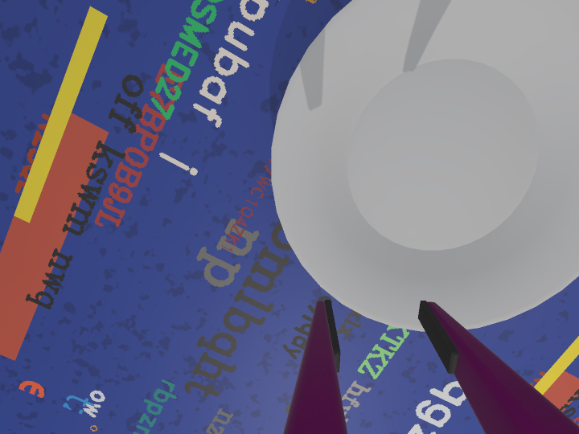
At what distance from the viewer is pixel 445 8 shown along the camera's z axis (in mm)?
149

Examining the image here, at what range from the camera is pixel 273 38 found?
0.165 m

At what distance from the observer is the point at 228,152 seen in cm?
17.9

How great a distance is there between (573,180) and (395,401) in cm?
14.8

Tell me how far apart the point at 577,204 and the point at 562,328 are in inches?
3.01

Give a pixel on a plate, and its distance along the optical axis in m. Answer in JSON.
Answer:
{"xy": [435, 157], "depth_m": 0.176}

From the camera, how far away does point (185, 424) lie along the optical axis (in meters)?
0.223

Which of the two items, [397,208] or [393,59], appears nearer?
[393,59]

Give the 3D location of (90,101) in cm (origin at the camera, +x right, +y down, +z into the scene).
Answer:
(-9.0, -5.2, 17.2)

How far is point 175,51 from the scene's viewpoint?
0.166 metres

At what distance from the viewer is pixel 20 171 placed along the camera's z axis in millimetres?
181

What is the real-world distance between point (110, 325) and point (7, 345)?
59 mm

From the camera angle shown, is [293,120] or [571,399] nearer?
[293,120]

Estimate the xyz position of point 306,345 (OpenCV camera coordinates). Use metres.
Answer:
(0.005, 0.034, 0.102)

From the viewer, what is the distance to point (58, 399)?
21.8 centimetres

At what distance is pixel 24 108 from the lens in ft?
0.566

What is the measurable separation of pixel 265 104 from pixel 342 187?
0.052 meters

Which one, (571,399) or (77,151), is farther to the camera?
(571,399)
